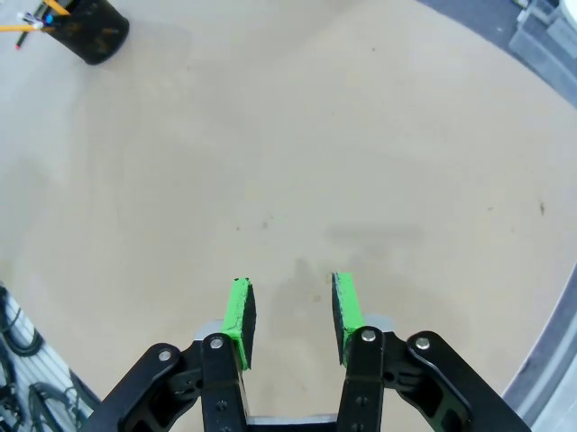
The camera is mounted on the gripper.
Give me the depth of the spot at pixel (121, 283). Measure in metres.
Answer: The spot at pixel (121, 283) is at a depth of 0.313 m.
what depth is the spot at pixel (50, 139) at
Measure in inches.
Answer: Relative to the camera, the spot at pixel (50, 139) sits at a depth of 13.5 in.
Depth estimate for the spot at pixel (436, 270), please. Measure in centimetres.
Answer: The camera is separated from the spot at pixel (436, 270) by 27.3 cm.
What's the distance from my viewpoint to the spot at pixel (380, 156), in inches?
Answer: The spot at pixel (380, 156) lies at roughly 11.3 in from the camera.
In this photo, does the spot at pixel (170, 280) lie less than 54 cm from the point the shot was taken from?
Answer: Yes.
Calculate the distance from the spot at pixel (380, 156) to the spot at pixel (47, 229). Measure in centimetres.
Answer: The real-world distance between the spot at pixel (380, 156) and the spot at pixel (47, 229) is approximately 39.9 cm.
